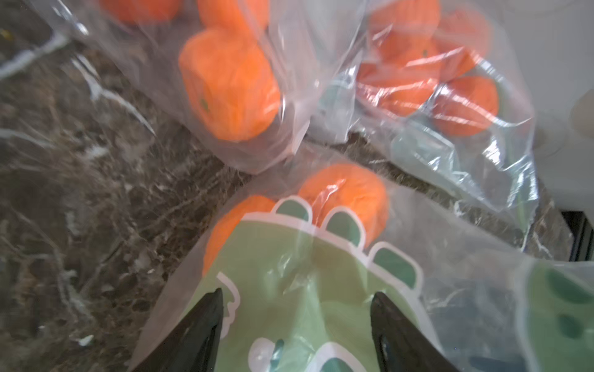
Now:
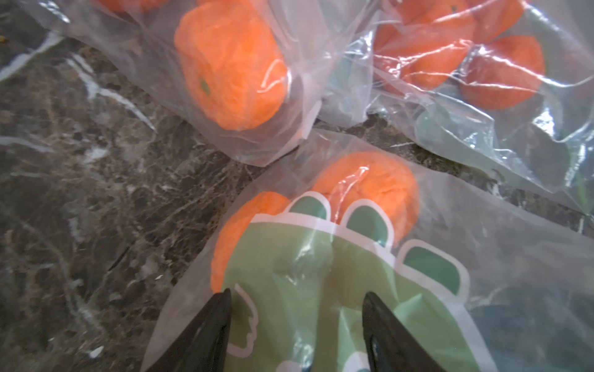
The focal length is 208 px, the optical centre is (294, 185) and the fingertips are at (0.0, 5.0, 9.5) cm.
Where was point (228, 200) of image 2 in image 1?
[220, 202]
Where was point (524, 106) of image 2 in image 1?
[478, 138]
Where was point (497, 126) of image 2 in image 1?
[457, 152]
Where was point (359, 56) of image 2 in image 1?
[344, 84]
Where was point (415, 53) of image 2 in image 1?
[391, 85]
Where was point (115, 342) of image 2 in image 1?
[105, 331]
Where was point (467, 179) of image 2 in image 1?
[432, 195]
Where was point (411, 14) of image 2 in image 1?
[389, 54]
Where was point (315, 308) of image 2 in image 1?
[294, 298]
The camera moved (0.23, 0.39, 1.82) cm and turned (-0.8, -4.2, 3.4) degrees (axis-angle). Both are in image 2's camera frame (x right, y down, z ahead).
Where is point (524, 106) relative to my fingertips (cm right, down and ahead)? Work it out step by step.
Same point in image 1: (478, 138)
Lens distortion: small
Without the rotation = (478, 138) rotated by (0.8, 4.2, -3.4) degrees = (504, 119)
Parallax in x = 504 - 524 = -20 px
Pixels from centre = 504 - 294 = 210 px
Depth = (focal length · move right - pixels from centre · move ahead) / parallax = (208 · 0.23 - 210 · 1.82) / (-20) = (47.84 - 382.2) / (-20) = -334.36 / (-20) = 16.7 cm
Right of the camera ≈ 18.5 cm
Down from the camera ≈ -5.9 cm
Offset = (right, down, depth) - fingertips = (18.5, -5.9, 16.7) - (0.0, 5.0, 9.5) = (18.5, -10.9, 7.2) cm
Between the fingers? no
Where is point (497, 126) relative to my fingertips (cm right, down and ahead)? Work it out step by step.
Same point in image 1: (457, 152)
Lens distortion: small
Without the rotation = (457, 152) rotated by (0.8, 4.2, -3.4) degrees = (481, 136)
Parallax in x = 481 - 497 = -16 px
Pixels from centre = 481 - 294 = 187 px
Depth = (focal length · move right - pixels from centre · move ahead) / parallax = (208 · 0.23 - 187 · 1.82) / (-16) = (47.84 - 340.34) / (-16) = -292.5 / (-16) = 18.3 cm
Right of the camera ≈ 17.8 cm
Down from the camera ≈ -4.8 cm
Offset = (right, down, depth) - fingertips = (17.8, -4.8, 18.3) - (0.0, 5.0, 9.5) = (17.8, -9.8, 8.8) cm
Between the fingers? no
